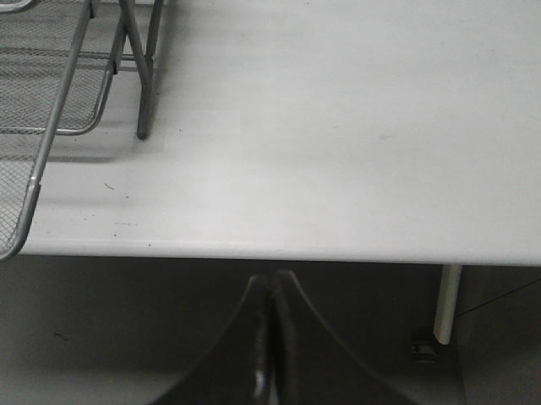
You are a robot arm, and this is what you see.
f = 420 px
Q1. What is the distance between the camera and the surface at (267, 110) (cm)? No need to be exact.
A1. 43 centimeters

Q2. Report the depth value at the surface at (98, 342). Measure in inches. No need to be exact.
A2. 36 inches

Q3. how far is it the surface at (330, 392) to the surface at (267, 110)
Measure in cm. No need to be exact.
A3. 39 centimeters

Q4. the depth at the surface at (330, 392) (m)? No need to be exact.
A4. 0.06 meters

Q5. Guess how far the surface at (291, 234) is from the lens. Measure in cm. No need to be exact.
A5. 37 centimeters

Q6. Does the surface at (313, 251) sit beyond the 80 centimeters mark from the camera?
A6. No

